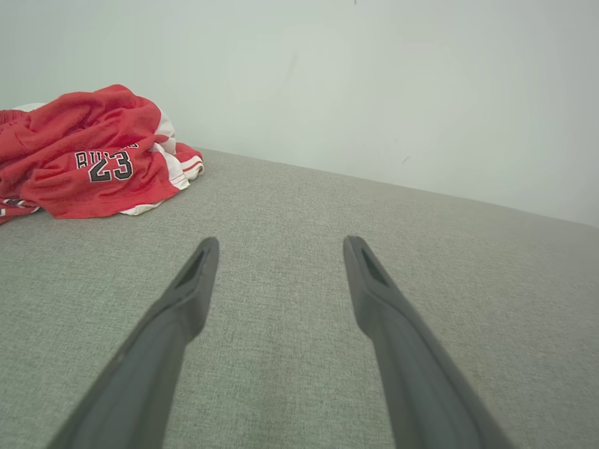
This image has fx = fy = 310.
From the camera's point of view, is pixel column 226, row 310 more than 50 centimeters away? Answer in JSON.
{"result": false}
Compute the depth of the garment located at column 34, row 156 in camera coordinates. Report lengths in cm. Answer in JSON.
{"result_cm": 24.7}
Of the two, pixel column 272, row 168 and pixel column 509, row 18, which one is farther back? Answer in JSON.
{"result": "pixel column 509, row 18"}
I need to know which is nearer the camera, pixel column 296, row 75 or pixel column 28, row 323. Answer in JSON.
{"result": "pixel column 28, row 323"}
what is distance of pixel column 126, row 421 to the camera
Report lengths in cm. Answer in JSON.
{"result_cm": 5.2}
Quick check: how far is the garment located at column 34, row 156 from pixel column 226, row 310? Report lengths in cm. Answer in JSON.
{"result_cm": 21.8}
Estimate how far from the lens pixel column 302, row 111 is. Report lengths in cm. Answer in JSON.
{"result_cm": 61.5}
